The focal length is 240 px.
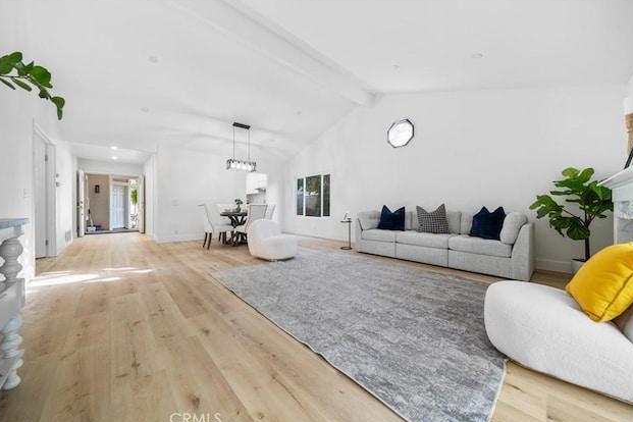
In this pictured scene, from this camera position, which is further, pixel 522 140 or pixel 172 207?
pixel 172 207

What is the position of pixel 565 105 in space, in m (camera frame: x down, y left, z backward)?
(-1.50, -3.53, -3.41)

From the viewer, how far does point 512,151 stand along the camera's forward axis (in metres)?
3.82

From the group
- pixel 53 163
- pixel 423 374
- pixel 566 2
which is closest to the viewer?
pixel 423 374

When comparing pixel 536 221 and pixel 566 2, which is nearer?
pixel 566 2

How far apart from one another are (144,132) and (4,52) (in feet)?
10.6

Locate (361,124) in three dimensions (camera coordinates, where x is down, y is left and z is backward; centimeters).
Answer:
(-206, -108, -576)

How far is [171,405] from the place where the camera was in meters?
1.14

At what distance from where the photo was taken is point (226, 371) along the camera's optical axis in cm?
136

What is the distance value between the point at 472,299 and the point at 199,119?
5.81 meters

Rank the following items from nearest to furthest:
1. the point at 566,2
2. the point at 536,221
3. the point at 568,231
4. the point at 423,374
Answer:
the point at 423,374, the point at 566,2, the point at 568,231, the point at 536,221

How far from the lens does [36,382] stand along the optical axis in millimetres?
1265

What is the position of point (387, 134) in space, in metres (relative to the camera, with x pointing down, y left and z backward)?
(-1.69, -1.57, -5.29)

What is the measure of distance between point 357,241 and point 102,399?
13.1ft

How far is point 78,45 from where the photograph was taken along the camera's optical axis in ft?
10.8

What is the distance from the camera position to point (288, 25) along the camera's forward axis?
3.01m

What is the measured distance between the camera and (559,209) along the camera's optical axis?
2979 mm

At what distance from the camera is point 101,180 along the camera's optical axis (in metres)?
9.30

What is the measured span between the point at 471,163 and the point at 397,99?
2.05 m

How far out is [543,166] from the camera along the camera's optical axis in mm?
3572

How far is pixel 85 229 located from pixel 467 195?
1044 cm

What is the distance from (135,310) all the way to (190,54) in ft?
11.3

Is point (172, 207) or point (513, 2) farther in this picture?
point (172, 207)
